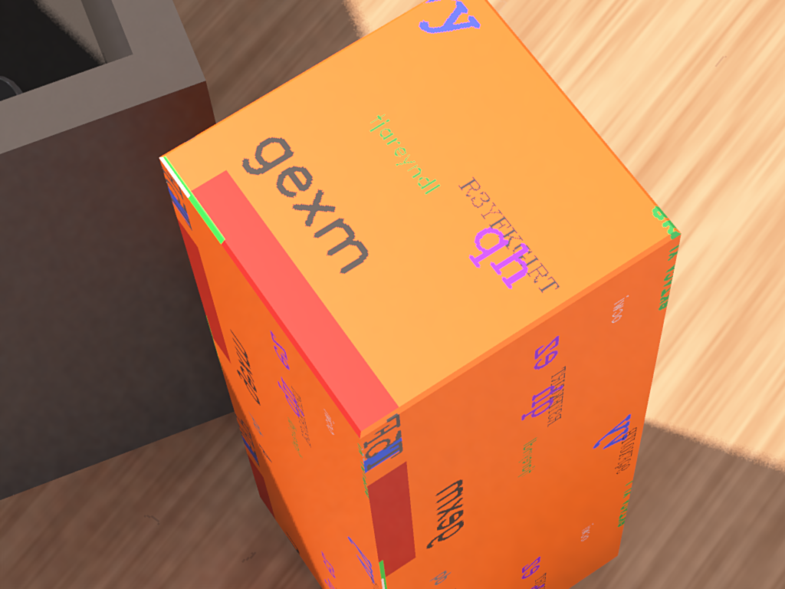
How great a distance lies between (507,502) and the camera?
17.49 inches

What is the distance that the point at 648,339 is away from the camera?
41.1 cm

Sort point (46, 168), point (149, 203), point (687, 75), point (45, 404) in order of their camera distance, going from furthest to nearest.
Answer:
1. point (687, 75)
2. point (45, 404)
3. point (149, 203)
4. point (46, 168)

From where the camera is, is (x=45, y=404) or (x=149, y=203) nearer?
(x=149, y=203)

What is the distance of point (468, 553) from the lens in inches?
18.01

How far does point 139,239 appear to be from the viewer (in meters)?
0.464

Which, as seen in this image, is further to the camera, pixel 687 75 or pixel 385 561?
pixel 687 75

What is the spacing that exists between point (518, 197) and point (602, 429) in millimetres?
85

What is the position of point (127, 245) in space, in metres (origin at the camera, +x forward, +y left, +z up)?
(0.464, 0.060, 0.011)

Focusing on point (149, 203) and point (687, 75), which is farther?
point (687, 75)

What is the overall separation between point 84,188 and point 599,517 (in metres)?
0.156

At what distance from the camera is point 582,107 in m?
0.607

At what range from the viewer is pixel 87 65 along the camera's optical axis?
616 millimetres

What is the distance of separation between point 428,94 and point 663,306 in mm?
63

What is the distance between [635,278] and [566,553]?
0.150 meters

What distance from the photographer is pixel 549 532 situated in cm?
48.5

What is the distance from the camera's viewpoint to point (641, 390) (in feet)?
1.434

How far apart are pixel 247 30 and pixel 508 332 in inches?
11.03

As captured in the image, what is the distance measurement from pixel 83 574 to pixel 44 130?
0.176 metres

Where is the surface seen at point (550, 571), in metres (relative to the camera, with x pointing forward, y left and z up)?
(0.516, -0.040, -0.070)

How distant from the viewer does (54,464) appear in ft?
1.819

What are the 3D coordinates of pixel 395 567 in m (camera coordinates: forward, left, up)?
(0.432, -0.001, -0.058)

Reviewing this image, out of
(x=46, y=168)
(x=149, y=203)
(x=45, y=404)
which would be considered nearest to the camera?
(x=46, y=168)
